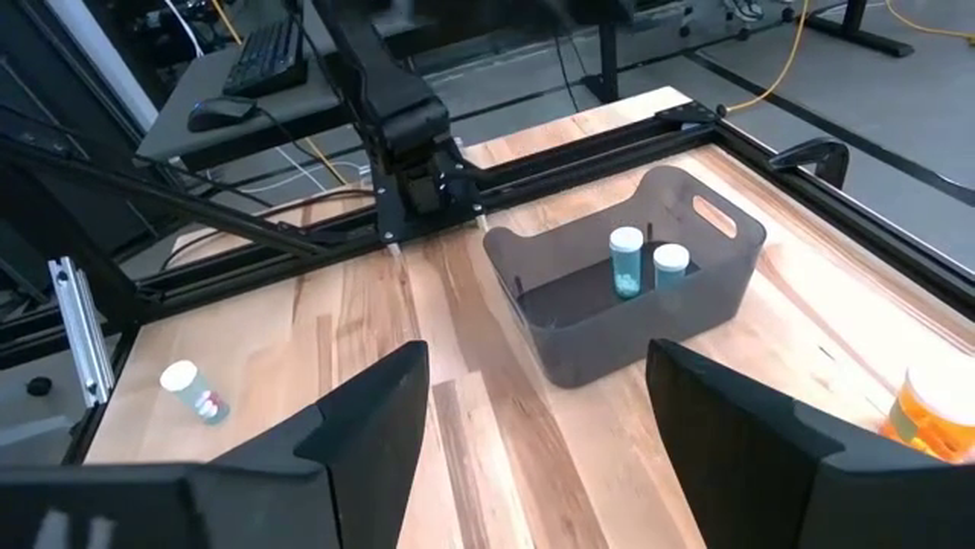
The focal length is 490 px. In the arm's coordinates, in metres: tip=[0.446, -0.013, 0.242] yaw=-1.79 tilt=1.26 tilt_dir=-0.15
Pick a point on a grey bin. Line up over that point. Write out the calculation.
Grey bin: at (590, 330)
Spot straight below the gripper: below the image
Gap right in the image ≈ 0.018 m
Gap up in the image ≈ 0.166 m
Image right, in the arm's axes = (cos(yaw), sin(yaw)) = (cos(-1.79), sin(-1.79)) = (-0.217, -0.976)
Image up, in the arm's axes = (-sin(yaw), cos(yaw)) = (0.976, -0.217)
Move = gap right × image right + gap up × image up = 0.018 × (-0.217, -0.976) + 0.166 × (0.976, -0.217) = (0.158, -0.054) m
Target = tip + move = (0.446, -0.013) + (0.158, -0.054) = (0.604, -0.067) m
Length of the move = √(0.158² + (-0.054)²) = 0.167 m
Lined up already (within 0.02 m)? 0.167 ≥ 0.02, so no
